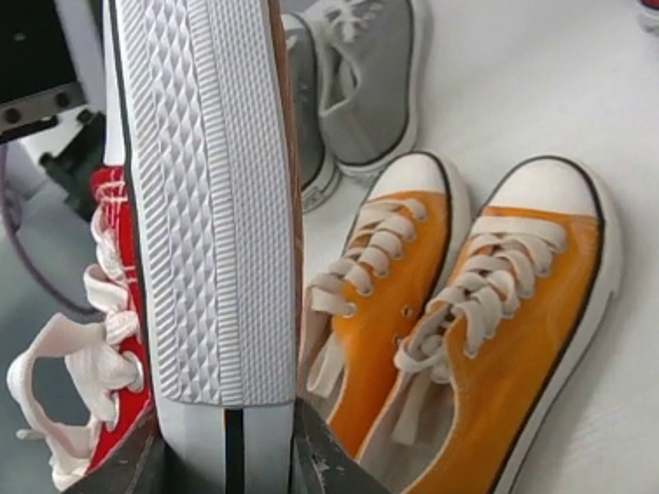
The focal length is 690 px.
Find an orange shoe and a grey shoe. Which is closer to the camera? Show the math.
Orange shoe: at (502, 337), depth ≈ 34.8 cm
Grey shoe: at (374, 18), depth ≈ 56.0 cm
Compare the depths: 34.8 < 56.0
Answer: orange shoe
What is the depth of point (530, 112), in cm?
48.2
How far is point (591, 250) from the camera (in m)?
0.365
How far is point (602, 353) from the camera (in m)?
0.366
